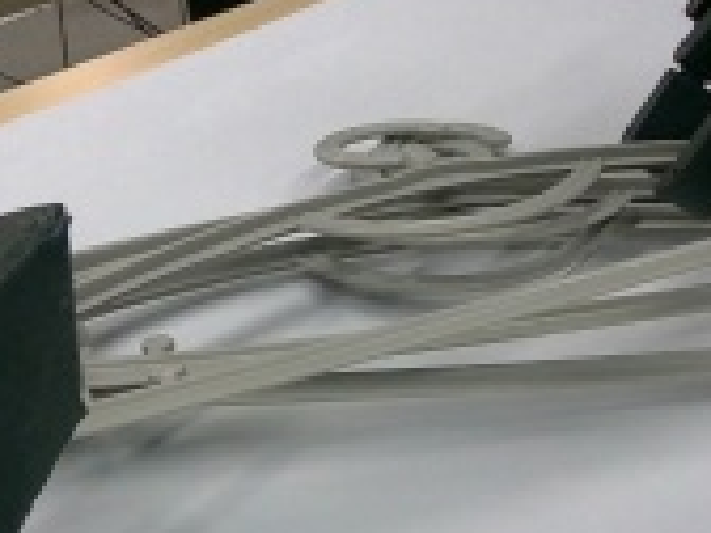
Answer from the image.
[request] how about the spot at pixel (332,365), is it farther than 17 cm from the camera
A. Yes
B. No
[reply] A
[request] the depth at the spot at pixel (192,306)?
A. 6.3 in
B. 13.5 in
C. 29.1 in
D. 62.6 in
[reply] B
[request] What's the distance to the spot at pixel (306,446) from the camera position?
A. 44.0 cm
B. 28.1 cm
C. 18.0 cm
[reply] B
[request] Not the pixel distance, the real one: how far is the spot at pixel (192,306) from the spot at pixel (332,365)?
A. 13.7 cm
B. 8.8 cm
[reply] B
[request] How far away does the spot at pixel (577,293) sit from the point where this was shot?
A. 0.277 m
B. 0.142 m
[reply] A
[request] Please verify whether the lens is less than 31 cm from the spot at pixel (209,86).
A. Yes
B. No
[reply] B
